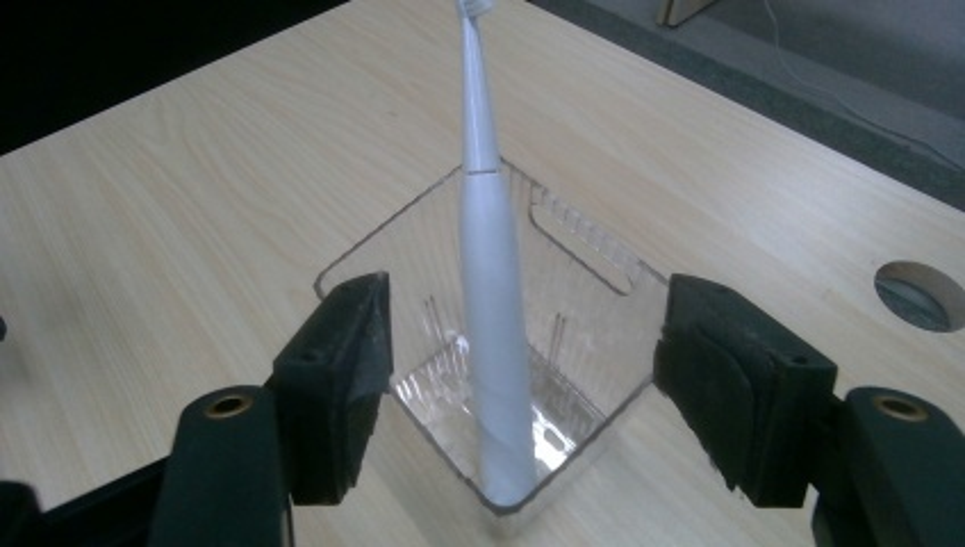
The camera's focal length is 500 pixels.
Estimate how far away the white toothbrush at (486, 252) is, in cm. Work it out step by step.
True size ≈ 2.2 cm
Edges: (461, 255), (518, 249)
Size in pixels = √((518 - 461)² + (255 - 249)²) = 57 px
Distance = focal length × true size / size in pixels = 500 × 2.2 / 57 = 19.3 cm
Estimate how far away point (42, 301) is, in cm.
31.5
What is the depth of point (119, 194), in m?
0.366
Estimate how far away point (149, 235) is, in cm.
34.2
